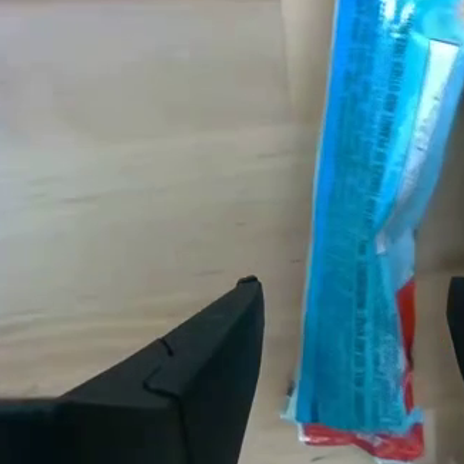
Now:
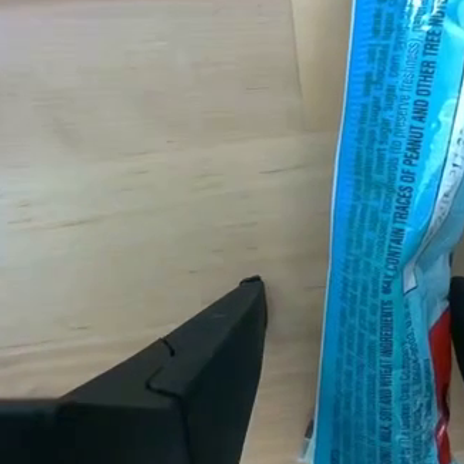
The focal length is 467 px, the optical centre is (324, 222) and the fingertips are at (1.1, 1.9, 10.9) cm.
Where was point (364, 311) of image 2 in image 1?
[342, 272]
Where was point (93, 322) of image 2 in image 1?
[95, 291]
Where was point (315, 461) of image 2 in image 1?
[297, 412]
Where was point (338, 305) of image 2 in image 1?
[319, 268]
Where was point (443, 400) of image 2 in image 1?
[408, 351]
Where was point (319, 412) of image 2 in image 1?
[302, 365]
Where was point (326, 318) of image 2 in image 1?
[309, 279]
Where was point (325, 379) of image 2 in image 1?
[307, 333]
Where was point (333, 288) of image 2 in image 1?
[316, 253]
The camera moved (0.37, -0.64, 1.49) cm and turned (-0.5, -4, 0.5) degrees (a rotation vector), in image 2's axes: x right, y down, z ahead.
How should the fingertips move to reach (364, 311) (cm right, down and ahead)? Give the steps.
In image 1: (342, 272)
Lens distortion: small
With the camera's turn undone = (342, 272) rotated by (0.5, 4, -0.5) degrees = (375, 268)
Disparity in y = 268 - 311 = -43 px
Pixels from centre = 268 - 222 = 46 px
Depth = (focal length * move down - pixels from centre * move ahead) / disparity = (467 * (-0.64) - 46 * 1.49) / (-43) = (-298.88 - 68.54) / (-43) = -367.42 / (-43) = 8.5 cm
Right of the camera = (x - centre x) * depth / focal length = (364 - 324) * 8.5 / 467 = 0.7 cm
Down from the camera = (y - centre y) * depth / focal length = (311 - 222) * 8.5 / 467 = 1.6 cm
Offset = (right, down, depth) - fingertips = (0.7, 1.6, 8.5) - (1.1, 1.9, 10.9) = (-0.4, -0.3, -2.4) cm
Is that point where the fingertips would close? maybe
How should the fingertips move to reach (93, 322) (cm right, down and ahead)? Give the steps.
In image 1: (95, 291)
Lens distortion: small
With the camera's turn undone = (95, 291) rotated by (0.5, 4, -0.5) degrees = (135, 287)
Disparity in x = 135 - 93 = 42 px
Pixels from centre = 135 - 324 = -189 px
Depth = (focal length * move right - pixels from centre * move ahead) / disparity = (467 * 0.37 - (-189) * 1.49) / 42 = (172.79 - (-281.61)) / 42 = 454.4 / 42 = 10.8 cm
Right of the camera = (x - centre x) * depth / focal length = (93 - 324) * 10.8 / 467 = -5.3 cm
Down from the camera = (y - centre y) * depth / focal length = (322 - 222) * 10.8 / 467 = 2.3 cm
Offset = (right, down, depth) - fingertips = (-5.3, 2.3, 10.8) - (1.1, 1.9, 10.9) = (-6.4, 0.4, -0.1) cm
Is that point where the fingertips would close? no
